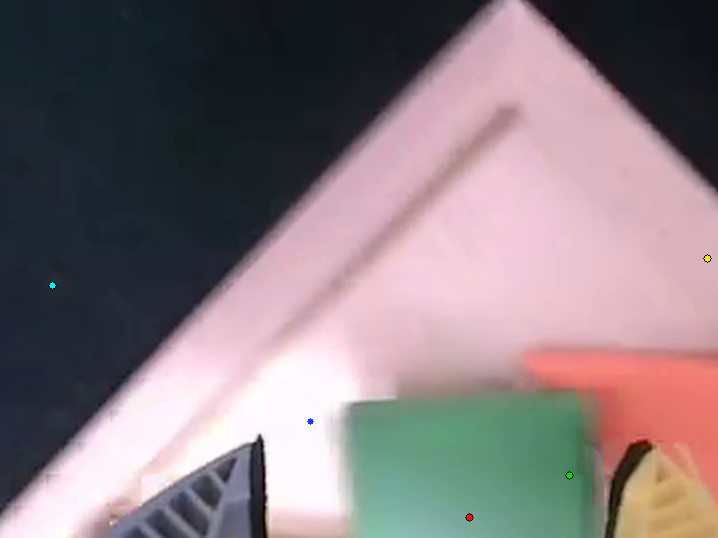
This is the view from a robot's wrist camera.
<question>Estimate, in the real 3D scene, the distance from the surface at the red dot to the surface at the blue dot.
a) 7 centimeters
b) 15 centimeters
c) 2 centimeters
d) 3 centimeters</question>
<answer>d) 3 centimeters</answer>
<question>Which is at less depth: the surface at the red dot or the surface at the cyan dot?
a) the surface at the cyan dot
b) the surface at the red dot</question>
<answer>b) the surface at the red dot</answer>
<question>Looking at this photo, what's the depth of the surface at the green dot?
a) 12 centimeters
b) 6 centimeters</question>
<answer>a) 12 centimeters</answer>
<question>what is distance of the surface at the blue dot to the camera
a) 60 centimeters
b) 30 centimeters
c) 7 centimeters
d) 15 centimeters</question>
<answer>d) 15 centimeters</answer>
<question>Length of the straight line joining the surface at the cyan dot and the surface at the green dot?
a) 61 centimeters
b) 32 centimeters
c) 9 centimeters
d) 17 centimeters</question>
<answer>c) 9 centimeters</answer>
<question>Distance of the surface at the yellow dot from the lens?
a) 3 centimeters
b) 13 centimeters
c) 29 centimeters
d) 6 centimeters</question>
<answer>b) 13 centimeters</answer>
